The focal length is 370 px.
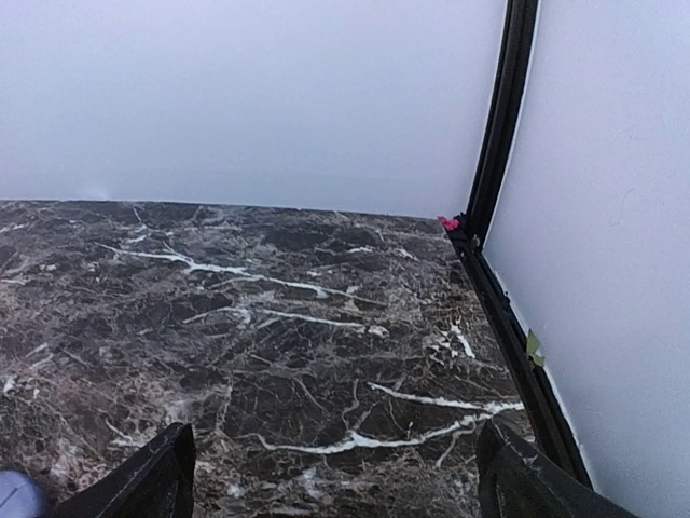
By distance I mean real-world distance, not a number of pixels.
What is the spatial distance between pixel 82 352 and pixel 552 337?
422 millimetres

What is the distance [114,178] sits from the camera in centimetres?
48.0

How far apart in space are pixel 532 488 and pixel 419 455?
155 millimetres

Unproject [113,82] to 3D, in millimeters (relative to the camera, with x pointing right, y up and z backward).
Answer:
(-304, 243, -405)

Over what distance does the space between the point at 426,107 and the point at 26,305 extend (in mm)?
506

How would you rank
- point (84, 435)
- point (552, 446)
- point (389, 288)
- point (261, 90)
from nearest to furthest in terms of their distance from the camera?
1. point (84, 435)
2. point (552, 446)
3. point (389, 288)
4. point (261, 90)

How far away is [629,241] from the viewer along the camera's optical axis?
0.725 ft

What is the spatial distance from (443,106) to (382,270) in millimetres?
236

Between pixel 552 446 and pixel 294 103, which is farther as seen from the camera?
pixel 294 103

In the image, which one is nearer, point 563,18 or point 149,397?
point 149,397

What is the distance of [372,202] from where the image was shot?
1.660 feet

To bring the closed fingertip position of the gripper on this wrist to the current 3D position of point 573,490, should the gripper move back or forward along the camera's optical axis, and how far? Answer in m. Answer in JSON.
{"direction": "back", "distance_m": 0.040}

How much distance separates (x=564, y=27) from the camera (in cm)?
28.5

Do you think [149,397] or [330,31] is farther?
[330,31]

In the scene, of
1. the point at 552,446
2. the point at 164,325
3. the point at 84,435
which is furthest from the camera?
the point at 164,325

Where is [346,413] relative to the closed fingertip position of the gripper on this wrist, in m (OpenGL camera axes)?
(0.007, -0.048, -0.132)

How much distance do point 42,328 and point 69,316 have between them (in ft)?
0.09

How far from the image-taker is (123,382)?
22.3cm

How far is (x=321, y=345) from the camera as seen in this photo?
0.28 metres

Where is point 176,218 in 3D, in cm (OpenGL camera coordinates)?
(-19.8, 5.2, -43.0)

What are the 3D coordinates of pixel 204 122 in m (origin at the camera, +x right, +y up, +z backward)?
(-0.172, 0.181, -0.444)

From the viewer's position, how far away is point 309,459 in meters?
0.20

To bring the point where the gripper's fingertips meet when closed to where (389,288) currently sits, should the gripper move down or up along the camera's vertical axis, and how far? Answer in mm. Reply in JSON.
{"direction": "up", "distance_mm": 25}

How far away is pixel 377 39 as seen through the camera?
1.279 feet

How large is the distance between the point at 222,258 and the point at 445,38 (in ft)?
1.21

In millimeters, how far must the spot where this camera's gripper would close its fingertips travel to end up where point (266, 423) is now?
138

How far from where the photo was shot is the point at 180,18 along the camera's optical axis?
0.37 m
